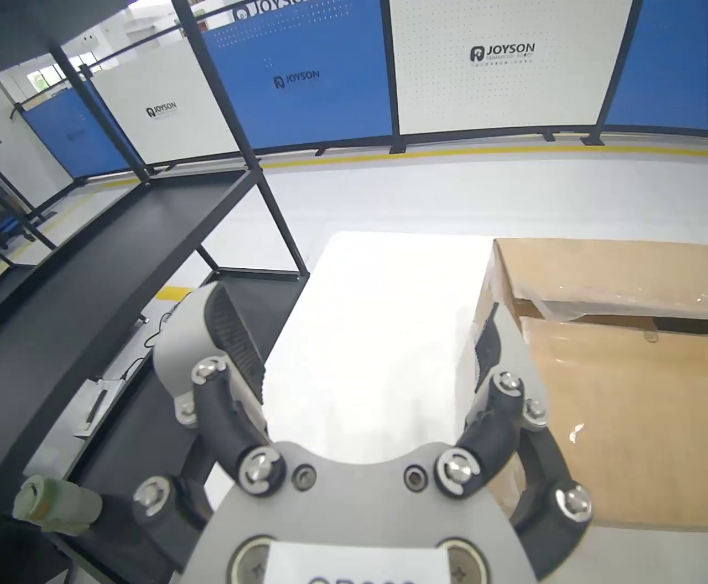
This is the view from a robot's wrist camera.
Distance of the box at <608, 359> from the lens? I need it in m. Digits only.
0.178
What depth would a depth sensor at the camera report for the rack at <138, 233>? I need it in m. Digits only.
0.511
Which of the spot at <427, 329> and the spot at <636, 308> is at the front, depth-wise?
spot at <636, 308>
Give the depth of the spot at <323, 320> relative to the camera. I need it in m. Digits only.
0.460
